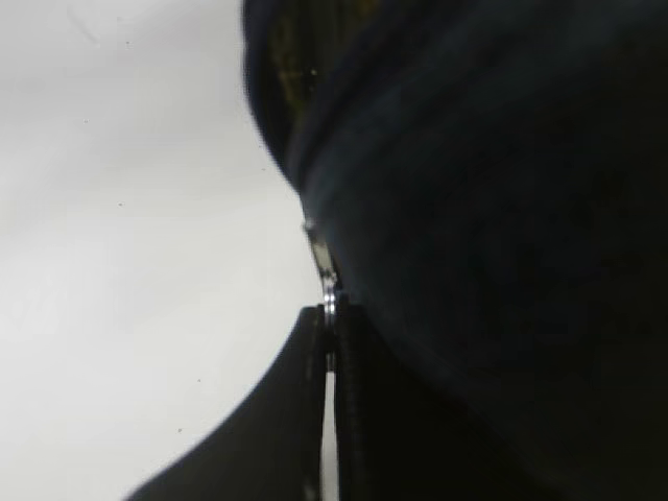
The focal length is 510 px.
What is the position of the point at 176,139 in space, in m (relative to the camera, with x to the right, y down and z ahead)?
(-0.070, -0.041, 0.226)

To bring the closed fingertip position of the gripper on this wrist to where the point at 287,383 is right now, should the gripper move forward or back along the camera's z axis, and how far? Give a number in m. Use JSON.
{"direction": "back", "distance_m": 0.037}

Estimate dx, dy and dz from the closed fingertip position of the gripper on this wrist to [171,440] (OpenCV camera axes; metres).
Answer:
(-0.052, 0.042, 0.045)

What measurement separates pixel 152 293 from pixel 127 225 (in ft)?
0.108

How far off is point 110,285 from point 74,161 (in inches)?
2.53

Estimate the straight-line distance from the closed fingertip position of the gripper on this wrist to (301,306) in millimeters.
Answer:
66

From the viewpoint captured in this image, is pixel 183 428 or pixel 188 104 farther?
pixel 188 104

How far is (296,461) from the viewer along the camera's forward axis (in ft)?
0.207

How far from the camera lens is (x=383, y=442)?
0.223 feet

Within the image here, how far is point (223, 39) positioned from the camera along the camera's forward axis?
25.5 centimetres

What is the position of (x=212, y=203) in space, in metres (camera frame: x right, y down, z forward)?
(-0.051, -0.012, 0.209)

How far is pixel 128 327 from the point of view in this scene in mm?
185

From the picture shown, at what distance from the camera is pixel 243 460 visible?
64mm

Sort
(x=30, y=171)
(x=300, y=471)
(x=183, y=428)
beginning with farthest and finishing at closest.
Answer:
(x=30, y=171), (x=183, y=428), (x=300, y=471)

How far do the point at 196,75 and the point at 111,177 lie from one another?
0.065 meters

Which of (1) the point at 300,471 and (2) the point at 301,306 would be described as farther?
(2) the point at 301,306

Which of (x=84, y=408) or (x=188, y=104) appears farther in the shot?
(x=188, y=104)

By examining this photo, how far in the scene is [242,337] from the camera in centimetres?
18.1

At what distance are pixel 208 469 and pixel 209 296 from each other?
13.1cm

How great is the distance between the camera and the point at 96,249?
0.657 feet

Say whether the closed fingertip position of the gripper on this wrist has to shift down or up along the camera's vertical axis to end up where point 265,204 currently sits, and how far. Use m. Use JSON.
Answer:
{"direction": "up", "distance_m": 0.037}

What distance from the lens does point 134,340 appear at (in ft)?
0.598

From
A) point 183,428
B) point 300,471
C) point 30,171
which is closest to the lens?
point 300,471

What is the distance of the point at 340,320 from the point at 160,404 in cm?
9.7

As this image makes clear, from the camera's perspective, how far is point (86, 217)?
208 mm

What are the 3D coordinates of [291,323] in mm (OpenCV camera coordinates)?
(-16, 33, 183)

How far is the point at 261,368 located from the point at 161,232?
70 mm
